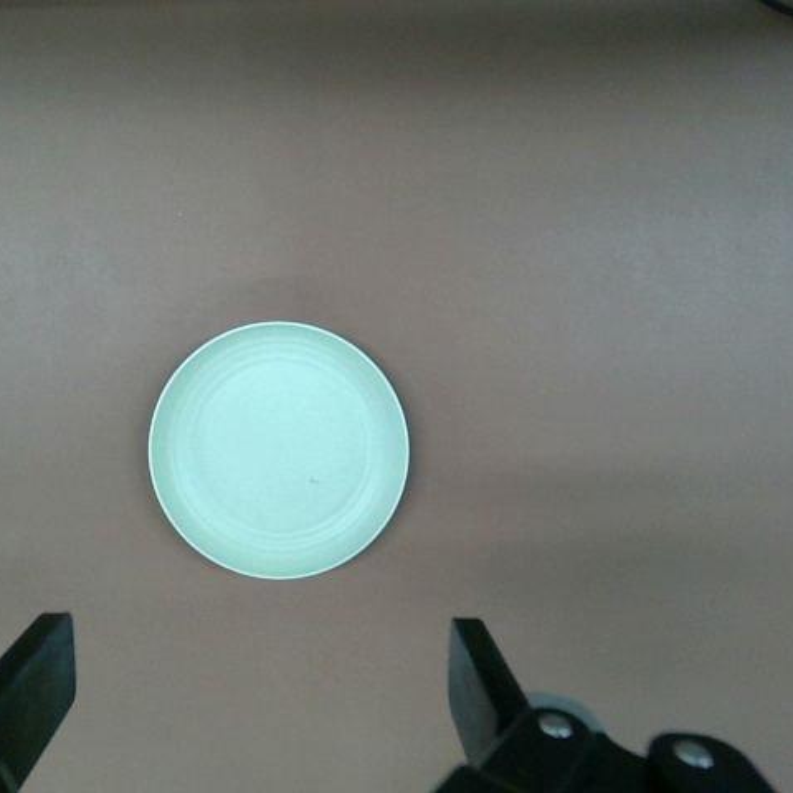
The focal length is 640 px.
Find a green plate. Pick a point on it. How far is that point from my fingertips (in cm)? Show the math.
Where the fingertips would meet: pixel (267, 631), depth ≈ 16.4 cm
Green plate: pixel (278, 445), depth ≈ 57.3 cm
Forward = object depth − fingertip depth = 57.3 − 16.4 = 40.9 cm
Right of the fingertips ≈ -1.7 cm
Down from the fingertips ≈ -1.9 cm
Total distance = √(forward² + right² + down²) = √(40.9² + (-1.7)² + (-1.9)²) = 41.0 cm
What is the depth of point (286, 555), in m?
0.57
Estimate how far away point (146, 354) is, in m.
0.58
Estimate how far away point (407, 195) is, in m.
0.56
